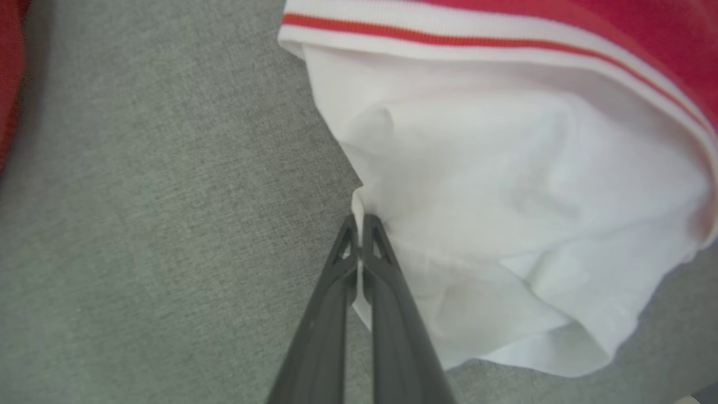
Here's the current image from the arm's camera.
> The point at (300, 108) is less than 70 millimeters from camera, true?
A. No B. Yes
A
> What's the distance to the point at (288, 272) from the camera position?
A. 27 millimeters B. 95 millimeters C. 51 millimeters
B
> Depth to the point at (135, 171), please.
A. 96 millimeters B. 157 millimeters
A
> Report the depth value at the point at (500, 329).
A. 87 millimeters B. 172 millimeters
A
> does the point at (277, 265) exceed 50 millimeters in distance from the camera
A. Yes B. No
A
